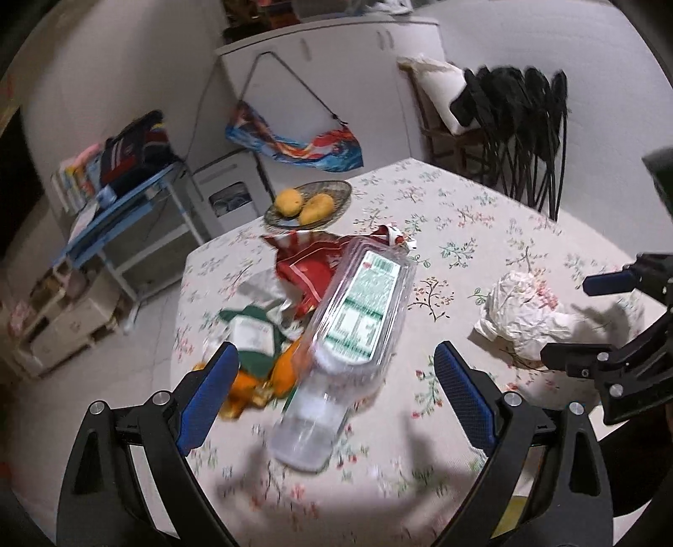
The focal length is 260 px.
Check: point [208, 200] nearer than 100 in to camera? -> yes
depth from camera for point [295, 157]
Use inches. -> approx. 42.4 in
What distance is point [238, 322] from the camera at in inches? -> approx. 7.7 in
Work out which of point [241, 126] and point [222, 418] is closer to the camera. -> point [222, 418]
Depth estimate for point [283, 284], please. Use inches. -> approx. 9.1 in
